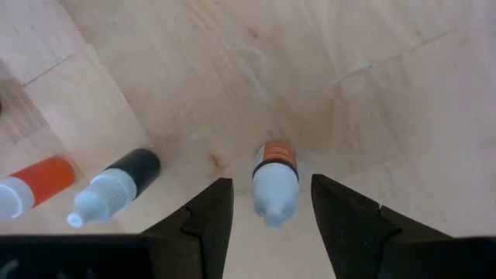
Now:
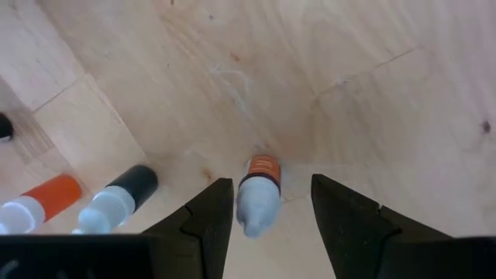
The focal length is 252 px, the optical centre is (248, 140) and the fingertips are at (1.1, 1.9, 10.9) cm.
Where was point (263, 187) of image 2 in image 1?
[281, 174]
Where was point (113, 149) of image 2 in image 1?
[113, 130]
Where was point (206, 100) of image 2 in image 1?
[218, 79]
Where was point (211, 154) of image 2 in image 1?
[221, 139]
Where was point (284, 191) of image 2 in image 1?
[300, 179]
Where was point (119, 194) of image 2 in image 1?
[120, 179]
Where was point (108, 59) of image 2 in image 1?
[111, 29]
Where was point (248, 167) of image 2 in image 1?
[262, 154]
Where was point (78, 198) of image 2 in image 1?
[72, 182]
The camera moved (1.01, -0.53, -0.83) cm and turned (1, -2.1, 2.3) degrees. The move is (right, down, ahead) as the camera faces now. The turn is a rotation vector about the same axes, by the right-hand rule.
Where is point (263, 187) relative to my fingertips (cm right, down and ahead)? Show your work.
Same point in image 1: (281, 174)
Lens distortion: small
Corrected for the turn = (281, 174) rotated by (-1, 2.1, -2.3) degrees = (292, 177)
Shift in x = 292 - 263 = 29 px
Pixels from centre = 292 - 248 = 44 px
Depth = (focal length × move right - pixels from centre × move ahead) / shift = (252 × 1.01 - 44 × (-0.83)) / 29 = (254.52 - (-36.52)) / 29 = 291.04 / 29 = 10.0 cm
Right of the camera = (x - centre x) × depth / focal length = (263 - 248) × 10.0 / 252 = 0.6 cm
Down from the camera = (y - centre y) × depth / focal length = (187 - 140) × 10.0 / 252 = 1.9 cm
From the fingertips = (right, down, depth) - fingertips = (0.6, 1.9, 10.0) - (1.1, 1.9, 10.9) = (-0.5, 0.0, -0.9) cm
Between the fingers? yes
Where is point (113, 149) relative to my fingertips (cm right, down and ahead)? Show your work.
Same point in image 1: (113, 130)
Lens distortion: small
Corrected for the turn = (113, 130) rotated by (-1, 2.1, -2.3) degrees = (125, 140)
Shift in x = 125 - 113 = 12 px
Pixels from centre = 125 - 248 = -123 px
Depth = (focal length × move right - pixels from centre × move ahead) / shift = (252 × 1.01 - (-123) × (-0.83)) / 12 = (254.52 - 102.09) / 12 = 152.43 / 12 = 12.7 cm
Right of the camera = (x - centre x) × depth / focal length = (113 - 248) × 12.7 / 252 = -6.8 cm
Down from the camera = (y - centre y) × depth / focal length = (149 - 140) × 12.7 / 252 = 0.5 cm
From the fingertips = (right, down, depth) - fingertips = (-6.8, 0.5, 12.7) - (1.1, 1.9, 10.9) = (-7.9, -1.4, 1.8) cm
Between the fingers? no
